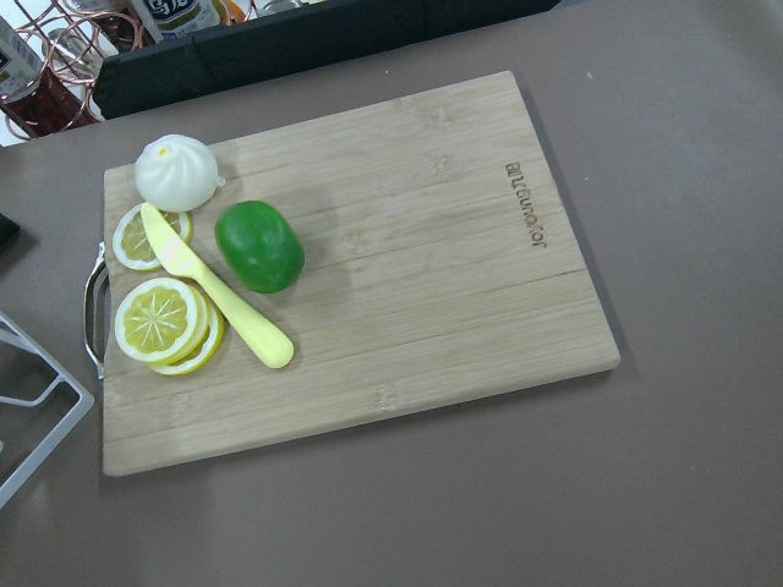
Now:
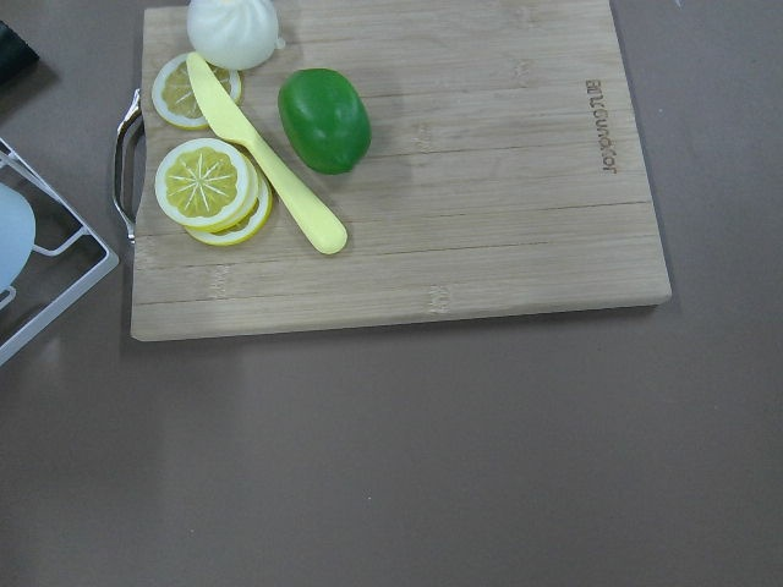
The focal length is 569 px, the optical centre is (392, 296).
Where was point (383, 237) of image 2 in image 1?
[329, 344]
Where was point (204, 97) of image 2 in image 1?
[156, 240]
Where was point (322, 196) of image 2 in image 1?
[268, 314]
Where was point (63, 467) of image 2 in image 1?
out of view
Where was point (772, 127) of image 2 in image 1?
[700, 174]
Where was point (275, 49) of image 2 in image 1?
[217, 187]
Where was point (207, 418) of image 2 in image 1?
[180, 546]
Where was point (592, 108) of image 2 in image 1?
[515, 189]
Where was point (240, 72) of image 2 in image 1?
[188, 212]
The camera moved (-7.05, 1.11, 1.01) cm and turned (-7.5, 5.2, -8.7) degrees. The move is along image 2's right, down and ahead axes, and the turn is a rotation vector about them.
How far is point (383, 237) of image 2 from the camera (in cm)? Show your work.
In image 1: (329, 344)
Lens distortion: small
Corrected for the turn = (329, 344) rotated by (7.5, -5.2, 8.7) degrees = (275, 256)
Disparity in x = 275 − 383 = -108 px
Pixels from centre = 275 − 392 = -117 px
Depth = (focal length × move right − pixels from centre × move ahead) / disparity = (569 × (-7.05) − (-117) × 1.01) / (-108) = (-4011.45 − (-118.17)) / (-108) = -3893.28 / (-108) = 36.0 cm
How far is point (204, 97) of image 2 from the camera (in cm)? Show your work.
In image 1: (156, 240)
Lens distortion: small
Corrected for the turn = (156, 240) rotated by (7.5, -5.2, 8.7) degrees = (104, 117)
Disparity in x = 104 − 204 = -100 px
Pixels from centre = 104 − 392 = -288 px
Depth = (focal length × move right − pixels from centre × move ahead) / disparity = (569 × (-7.05) − (-288) × 1.01) / (-100) = (-4011.45 − (-290.88)) / (-100) = -3720.57 / (-100) = 37.2 cm
